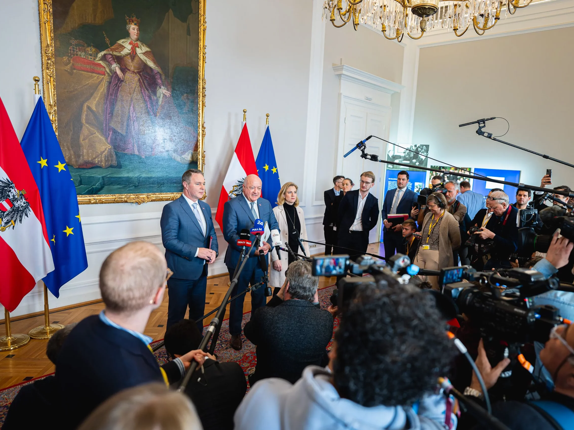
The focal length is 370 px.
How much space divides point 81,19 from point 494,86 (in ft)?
23.2

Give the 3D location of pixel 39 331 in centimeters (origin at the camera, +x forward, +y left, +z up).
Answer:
(331, 218, -103)

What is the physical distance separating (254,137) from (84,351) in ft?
15.4

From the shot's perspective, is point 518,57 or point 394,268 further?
point 518,57

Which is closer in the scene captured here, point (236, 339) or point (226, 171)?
point (236, 339)

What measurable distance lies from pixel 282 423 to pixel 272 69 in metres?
5.37

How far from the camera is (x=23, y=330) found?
339 cm

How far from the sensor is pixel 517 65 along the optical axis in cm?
692

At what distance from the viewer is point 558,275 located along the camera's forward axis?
2518mm

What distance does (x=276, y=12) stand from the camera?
5.43 metres

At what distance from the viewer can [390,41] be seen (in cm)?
771

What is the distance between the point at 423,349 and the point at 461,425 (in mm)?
693

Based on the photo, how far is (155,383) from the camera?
27.2 inches

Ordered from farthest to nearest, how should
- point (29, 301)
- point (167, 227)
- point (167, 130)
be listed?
point (167, 130) > point (29, 301) > point (167, 227)

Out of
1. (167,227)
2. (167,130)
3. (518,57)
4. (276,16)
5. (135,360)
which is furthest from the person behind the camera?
(518,57)

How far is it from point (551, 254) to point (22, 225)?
3755 mm

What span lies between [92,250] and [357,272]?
372 cm

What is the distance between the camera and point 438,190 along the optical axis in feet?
16.5

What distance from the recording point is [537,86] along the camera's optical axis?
6.70 metres

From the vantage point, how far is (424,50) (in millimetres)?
8119

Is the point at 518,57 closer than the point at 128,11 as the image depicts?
No

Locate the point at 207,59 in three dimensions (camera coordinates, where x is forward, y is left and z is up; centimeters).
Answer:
(475, 102, 199)

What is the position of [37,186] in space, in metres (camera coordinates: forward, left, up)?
(3.22, 2.13, 0.24)
